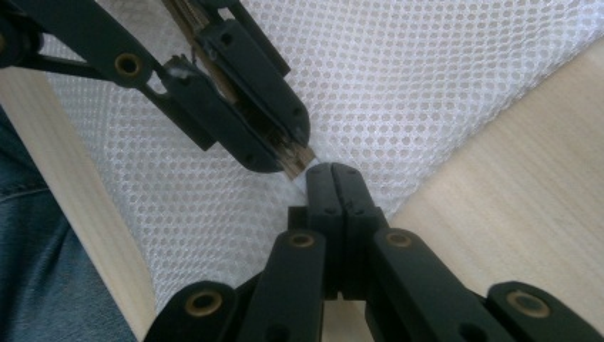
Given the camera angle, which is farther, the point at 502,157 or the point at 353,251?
the point at 502,157

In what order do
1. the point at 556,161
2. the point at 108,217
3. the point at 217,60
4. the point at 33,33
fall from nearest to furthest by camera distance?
the point at 33,33 → the point at 217,60 → the point at 556,161 → the point at 108,217

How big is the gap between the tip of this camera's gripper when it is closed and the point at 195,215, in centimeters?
5.0

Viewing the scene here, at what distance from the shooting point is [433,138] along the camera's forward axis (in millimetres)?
110

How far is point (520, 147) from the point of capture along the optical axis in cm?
10.9

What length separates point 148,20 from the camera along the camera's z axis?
130mm

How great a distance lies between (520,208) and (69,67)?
5.51 inches

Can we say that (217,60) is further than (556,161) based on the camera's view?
No

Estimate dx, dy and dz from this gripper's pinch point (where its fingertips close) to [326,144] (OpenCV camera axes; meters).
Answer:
(0.001, -0.016, 0.003)

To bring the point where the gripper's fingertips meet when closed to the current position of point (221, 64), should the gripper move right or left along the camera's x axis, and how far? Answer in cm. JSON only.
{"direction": "left", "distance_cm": 3.1}

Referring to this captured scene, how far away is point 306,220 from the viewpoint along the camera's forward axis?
0.074 m

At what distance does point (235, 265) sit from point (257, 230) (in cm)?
1.3

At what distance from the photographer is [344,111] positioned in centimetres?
11.7

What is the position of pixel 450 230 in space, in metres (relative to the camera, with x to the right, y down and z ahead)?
(0.053, 0.021, 0.109)

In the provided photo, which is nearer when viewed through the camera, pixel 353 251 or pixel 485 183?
pixel 353 251

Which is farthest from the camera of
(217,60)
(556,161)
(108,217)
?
(108,217)

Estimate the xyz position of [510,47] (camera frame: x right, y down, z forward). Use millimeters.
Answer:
(76, -45, 112)

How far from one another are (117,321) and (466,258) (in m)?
0.164

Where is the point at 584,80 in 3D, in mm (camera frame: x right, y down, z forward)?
(101, -32, 109)

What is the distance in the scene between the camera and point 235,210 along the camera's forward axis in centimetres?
11.1

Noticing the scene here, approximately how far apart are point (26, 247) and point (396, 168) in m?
0.215

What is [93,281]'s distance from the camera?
16.4cm

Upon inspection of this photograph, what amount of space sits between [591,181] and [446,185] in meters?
0.047

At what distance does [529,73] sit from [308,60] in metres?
0.079

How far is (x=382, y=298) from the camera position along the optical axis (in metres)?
0.065

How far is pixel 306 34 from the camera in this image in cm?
12.4

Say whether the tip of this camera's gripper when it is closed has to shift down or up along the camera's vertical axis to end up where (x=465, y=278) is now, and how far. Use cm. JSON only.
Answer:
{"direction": "down", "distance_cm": 3.1}
